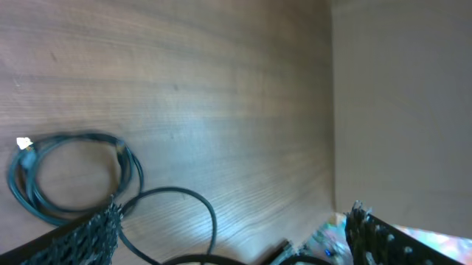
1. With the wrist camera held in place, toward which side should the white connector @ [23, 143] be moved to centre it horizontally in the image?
right
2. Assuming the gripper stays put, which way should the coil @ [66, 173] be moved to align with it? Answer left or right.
right
